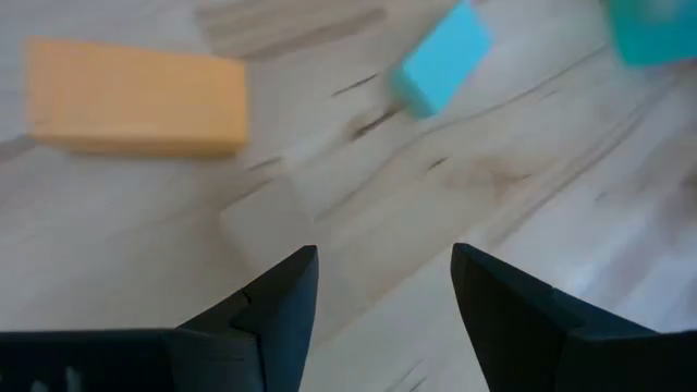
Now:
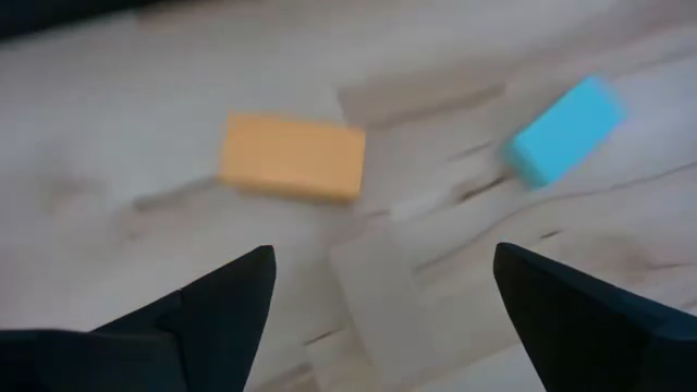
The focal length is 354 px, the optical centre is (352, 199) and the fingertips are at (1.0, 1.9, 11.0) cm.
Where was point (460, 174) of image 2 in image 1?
[351, 110]
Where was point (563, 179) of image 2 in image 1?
[447, 107]
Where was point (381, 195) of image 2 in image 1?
[268, 140]
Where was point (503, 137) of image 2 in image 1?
[387, 68]
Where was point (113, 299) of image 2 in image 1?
out of view
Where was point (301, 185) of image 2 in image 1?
[166, 137]
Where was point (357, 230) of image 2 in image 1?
[246, 184]
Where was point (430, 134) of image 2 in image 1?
[314, 65]
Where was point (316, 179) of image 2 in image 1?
[187, 127]
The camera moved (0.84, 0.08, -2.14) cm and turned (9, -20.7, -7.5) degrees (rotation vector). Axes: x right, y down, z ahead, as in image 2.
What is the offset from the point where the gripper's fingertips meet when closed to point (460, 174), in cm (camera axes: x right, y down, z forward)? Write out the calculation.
Same point in image 1: (351, 110)
Lens distortion: small
Without the rotation = (351, 110) rotated by (-9, 20.7, 7.5) degrees = (492, 173)
Disparity in x = 492 - 460 = 32 px
Pixels from centre = 492 - 352 = 140 px
Depth = (focal length * move right - pixels from centre * move ahead) / disparity = (354 * 0.84 - 140 * (-2.14)) / 32 = (297.36 - (-299.6)) / 32 = 596.96 / 32 = 18.7 cm
Right of the camera = (x - centre x) * depth / focal length = (460 - 352) * 18.7 / 354 = 5.7 cm
Down from the camera = (y - centre y) * depth / focal length = (174 - 199) * 18.7 / 354 = -1.3 cm
From the fingertips = (right, down, depth) - fingertips = (5.7, -1.3, 18.7) - (1.0, 1.9, 11.0) = (4.7, -3.2, 7.7) cm
Between the fingers? no
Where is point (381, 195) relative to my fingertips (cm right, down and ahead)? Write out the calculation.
Same point in image 1: (268, 140)
Lens distortion: small
Without the rotation = (268, 140) rotated by (-9, 20.7, 7.5) degrees = (402, 195)
Disparity in x = 402 - 381 = 21 px
Pixels from centre = 402 - 352 = 50 px
Depth = (focal length * move right - pixels from centre * move ahead) / disparity = (354 * 0.84 - 50 * (-2.14)) / 21 = (297.36 - (-107)) / 21 = 404.36 / 21 = 19.3 cm
Right of the camera = (x - centre x) * depth / focal length = (381 - 352) * 19.3 / 354 = 1.6 cm
Down from the camera = (y - centre y) * depth / focal length = (195 - 199) * 19.3 / 354 = -0.2 cm
From the fingertips = (right, down, depth) - fingertips = (1.6, -0.2, 19.3) - (1.0, 1.9, 11.0) = (0.6, -2.1, 8.3) cm
Between the fingers? no
